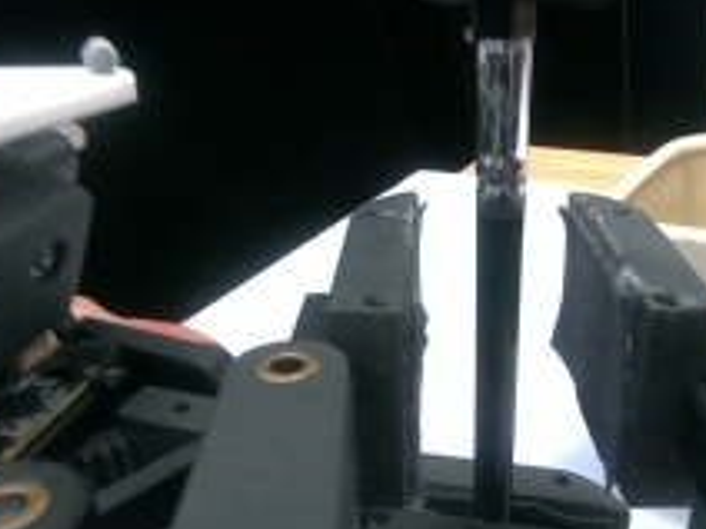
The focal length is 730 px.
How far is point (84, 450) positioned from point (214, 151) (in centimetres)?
95.1

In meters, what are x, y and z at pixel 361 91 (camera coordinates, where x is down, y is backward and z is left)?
(-0.286, -1.209, -0.018)

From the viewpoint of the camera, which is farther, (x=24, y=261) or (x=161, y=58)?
(x=161, y=58)

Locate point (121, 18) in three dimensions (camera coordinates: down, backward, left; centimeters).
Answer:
(-30.6, -94.3, 28.3)

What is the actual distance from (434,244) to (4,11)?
2.064 feet

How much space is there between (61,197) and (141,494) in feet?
0.227

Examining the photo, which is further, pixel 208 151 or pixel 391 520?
pixel 208 151

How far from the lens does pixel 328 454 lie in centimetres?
6.3

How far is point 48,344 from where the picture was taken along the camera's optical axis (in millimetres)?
146

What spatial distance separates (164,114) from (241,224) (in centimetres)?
19.4

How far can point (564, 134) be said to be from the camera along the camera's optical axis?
1.395 meters

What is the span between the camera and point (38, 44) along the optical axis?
0.890 metres

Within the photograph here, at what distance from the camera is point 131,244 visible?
0.999 m

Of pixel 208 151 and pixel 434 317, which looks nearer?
pixel 434 317

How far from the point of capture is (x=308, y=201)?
117.7 centimetres

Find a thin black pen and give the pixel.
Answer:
[501,291]

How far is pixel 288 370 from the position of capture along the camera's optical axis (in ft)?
0.255

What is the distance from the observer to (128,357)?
0.151 meters
